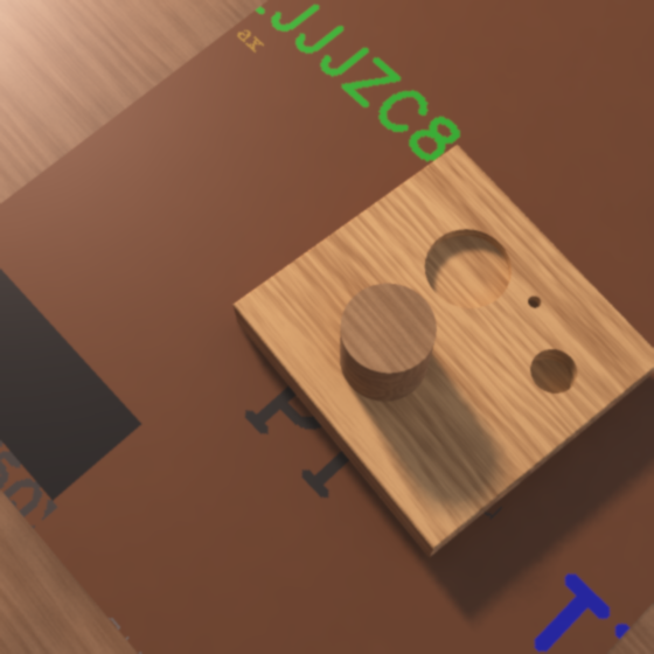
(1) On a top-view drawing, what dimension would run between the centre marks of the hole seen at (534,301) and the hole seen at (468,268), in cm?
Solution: 2.7
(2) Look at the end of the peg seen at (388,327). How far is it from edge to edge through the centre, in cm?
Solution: 3.1
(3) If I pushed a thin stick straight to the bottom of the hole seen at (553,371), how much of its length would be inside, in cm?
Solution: 1.1
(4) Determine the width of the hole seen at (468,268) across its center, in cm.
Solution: 3.2
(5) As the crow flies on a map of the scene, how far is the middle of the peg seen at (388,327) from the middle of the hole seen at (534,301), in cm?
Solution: 5.9
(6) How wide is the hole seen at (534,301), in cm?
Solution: 0.5
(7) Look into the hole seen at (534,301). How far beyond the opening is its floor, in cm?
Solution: 0.4
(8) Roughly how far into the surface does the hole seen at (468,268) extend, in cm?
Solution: 0.6
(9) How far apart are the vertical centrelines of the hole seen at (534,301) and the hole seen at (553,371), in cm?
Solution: 2.7
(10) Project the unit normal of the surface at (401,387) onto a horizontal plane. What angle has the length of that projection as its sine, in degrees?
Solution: 90
